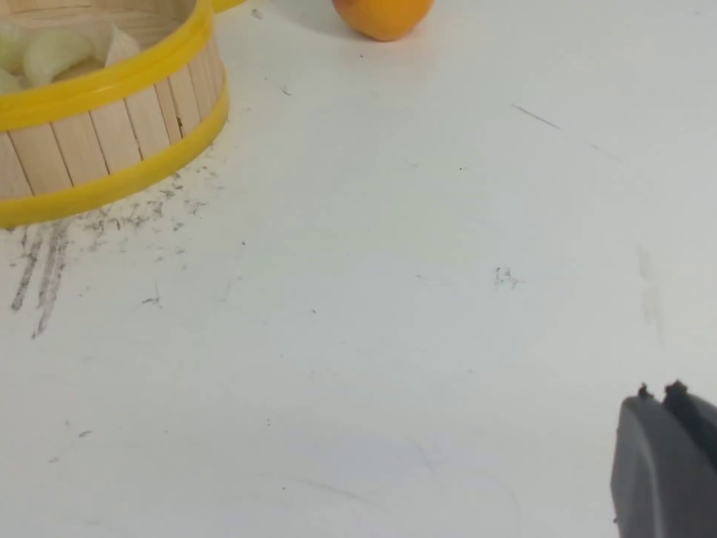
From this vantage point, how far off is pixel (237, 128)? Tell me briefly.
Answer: In camera coordinates, pixel (237, 128) has a depth of 16.6 inches.
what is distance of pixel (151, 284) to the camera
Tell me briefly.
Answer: From the lens, pixel (151, 284) is about 12.6 inches away.
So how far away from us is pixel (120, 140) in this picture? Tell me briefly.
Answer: Measured from the camera, pixel (120, 140) is 13.8 inches away.
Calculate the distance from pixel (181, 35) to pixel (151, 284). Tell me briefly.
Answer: Pixel (151, 284) lies at a distance from pixel (181, 35) of about 5.4 inches.
